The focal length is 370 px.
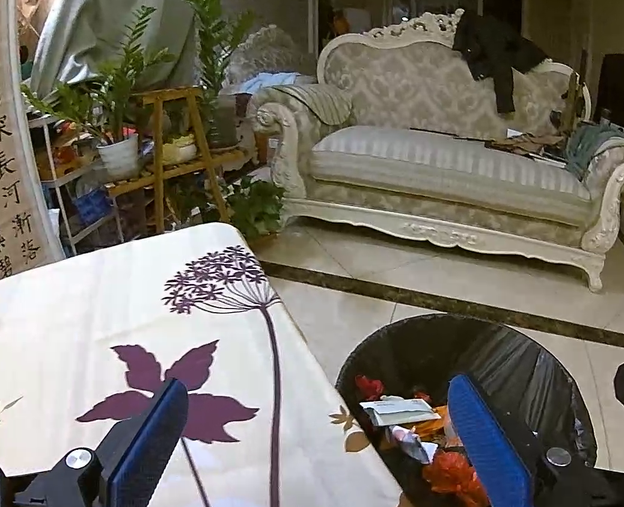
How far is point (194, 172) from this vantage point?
1337 millimetres

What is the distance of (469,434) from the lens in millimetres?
89

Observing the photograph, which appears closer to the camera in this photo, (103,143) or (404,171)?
(103,143)

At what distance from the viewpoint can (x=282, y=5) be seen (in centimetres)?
353.1

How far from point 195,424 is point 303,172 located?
1528 millimetres

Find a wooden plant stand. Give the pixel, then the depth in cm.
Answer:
(181, 151), 122.3 cm

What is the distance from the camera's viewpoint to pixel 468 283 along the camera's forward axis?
1441mm

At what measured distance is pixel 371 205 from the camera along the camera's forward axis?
64.03 inches

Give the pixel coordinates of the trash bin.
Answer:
(511, 355)

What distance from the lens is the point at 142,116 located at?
1239mm

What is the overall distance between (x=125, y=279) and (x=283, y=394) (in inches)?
9.55

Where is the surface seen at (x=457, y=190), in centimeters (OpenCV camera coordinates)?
(59.2, -26.6, 141.9)

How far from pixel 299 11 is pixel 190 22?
10.376 ft

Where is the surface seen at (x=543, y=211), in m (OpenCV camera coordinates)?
(0.955, -0.193, 1.307)

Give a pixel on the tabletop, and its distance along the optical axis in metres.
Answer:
(85,313), 0.325 metres

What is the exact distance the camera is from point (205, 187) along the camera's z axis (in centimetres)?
137.6

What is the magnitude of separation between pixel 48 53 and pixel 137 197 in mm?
733

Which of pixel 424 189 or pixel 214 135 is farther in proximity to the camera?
pixel 424 189

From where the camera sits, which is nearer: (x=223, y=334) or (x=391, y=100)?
(x=223, y=334)

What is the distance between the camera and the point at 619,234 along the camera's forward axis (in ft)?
6.336
